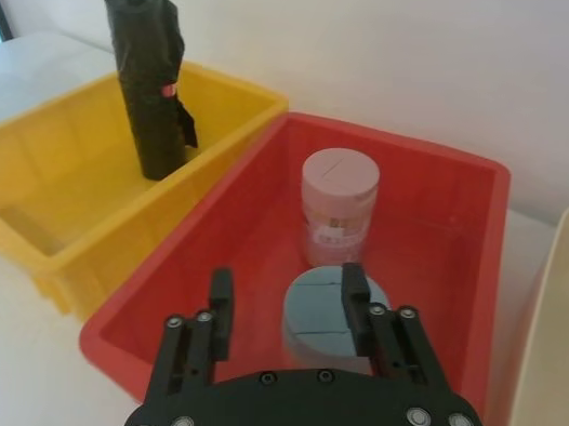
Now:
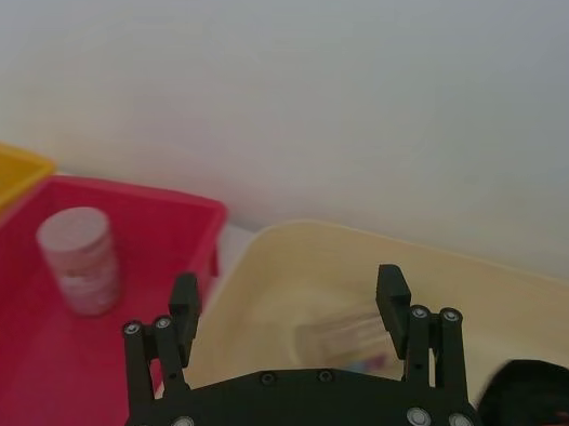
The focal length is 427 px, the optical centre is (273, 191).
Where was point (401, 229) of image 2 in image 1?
out of view
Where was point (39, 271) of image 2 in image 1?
[267, 216]
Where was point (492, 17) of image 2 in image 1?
out of view
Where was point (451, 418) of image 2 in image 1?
on the gripper
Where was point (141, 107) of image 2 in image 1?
[385, 42]
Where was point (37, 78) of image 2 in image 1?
[262, 8]
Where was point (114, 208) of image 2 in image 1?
hidden
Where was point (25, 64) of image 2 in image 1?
out of view
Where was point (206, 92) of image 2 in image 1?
[485, 22]
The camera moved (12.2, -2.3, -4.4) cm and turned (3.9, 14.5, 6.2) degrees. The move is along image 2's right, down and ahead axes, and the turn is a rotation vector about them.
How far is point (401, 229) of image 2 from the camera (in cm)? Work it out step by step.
Match in image 1: out of view, so can't triangulate
Depth by eye ≈ 39.3 cm
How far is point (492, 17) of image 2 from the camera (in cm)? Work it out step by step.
Match in image 1: out of view, so can't triangulate
Depth by eye ≈ 27.0 cm
